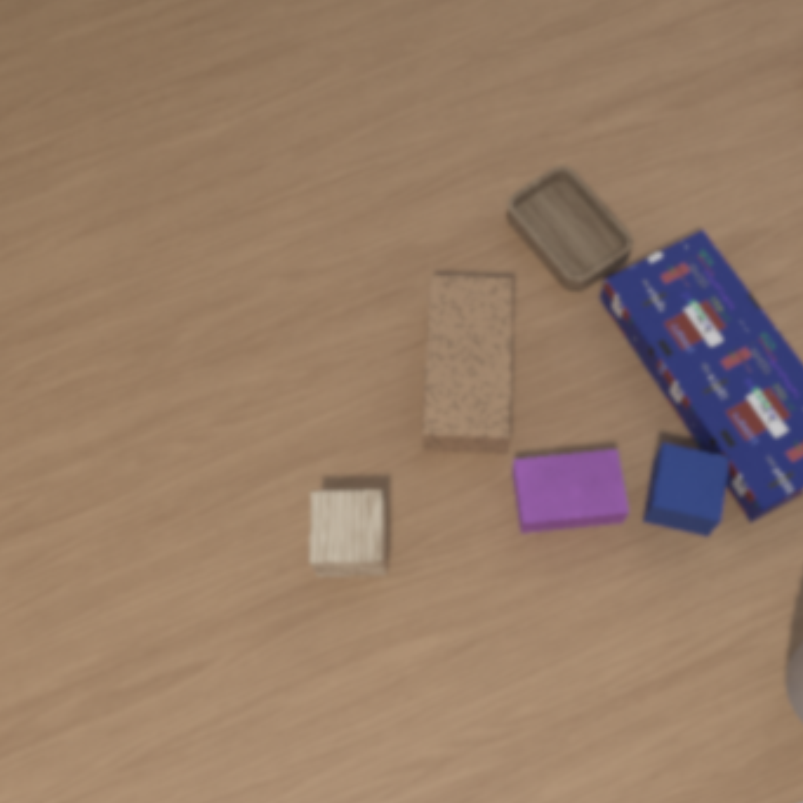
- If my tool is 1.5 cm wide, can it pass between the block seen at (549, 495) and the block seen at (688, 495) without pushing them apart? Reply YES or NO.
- NO
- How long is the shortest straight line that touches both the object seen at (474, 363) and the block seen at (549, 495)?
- 1.1 cm
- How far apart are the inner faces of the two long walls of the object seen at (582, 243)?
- 4.5 cm
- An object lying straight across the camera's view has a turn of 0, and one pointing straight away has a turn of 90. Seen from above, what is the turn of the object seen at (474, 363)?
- 87 deg
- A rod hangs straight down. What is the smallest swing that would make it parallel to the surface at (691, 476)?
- 90 deg
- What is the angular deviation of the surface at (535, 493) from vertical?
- 90 deg
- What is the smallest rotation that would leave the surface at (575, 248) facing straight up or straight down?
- 0 deg
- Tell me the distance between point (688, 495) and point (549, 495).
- 7.6 cm
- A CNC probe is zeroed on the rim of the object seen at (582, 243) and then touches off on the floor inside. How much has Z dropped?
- 1.2 cm
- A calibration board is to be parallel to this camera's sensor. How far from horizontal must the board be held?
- 20 deg
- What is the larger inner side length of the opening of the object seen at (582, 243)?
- 6.9 cm
